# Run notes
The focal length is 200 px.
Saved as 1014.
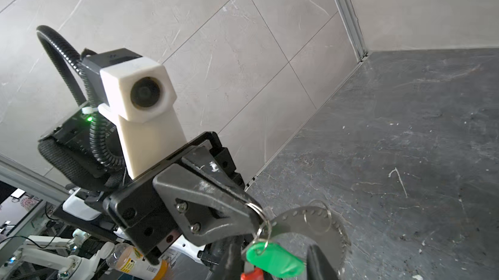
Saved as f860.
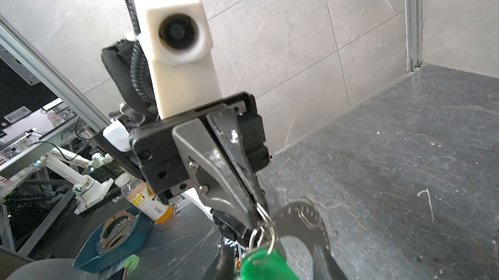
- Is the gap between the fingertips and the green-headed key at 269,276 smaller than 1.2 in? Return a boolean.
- true
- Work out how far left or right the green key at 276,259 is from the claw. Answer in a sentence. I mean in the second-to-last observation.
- Lining my fingers up with the green key at 276,259 takes a sideways move of 0.1 in right.
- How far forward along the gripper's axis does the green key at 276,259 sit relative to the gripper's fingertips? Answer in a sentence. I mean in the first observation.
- The axial distance from the jaws to the green key at 276,259 is 0.7 in.
